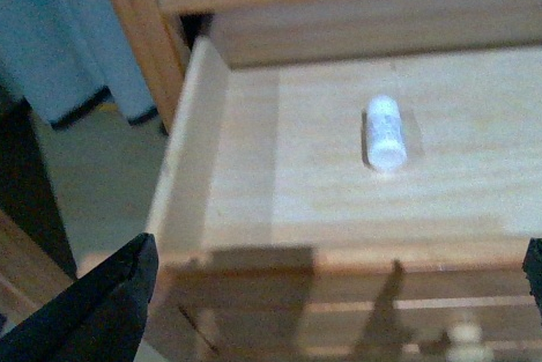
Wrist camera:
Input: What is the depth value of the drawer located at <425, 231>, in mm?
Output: 327mm
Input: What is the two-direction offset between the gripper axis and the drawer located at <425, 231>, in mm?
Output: Right by 82mm, down by 140mm
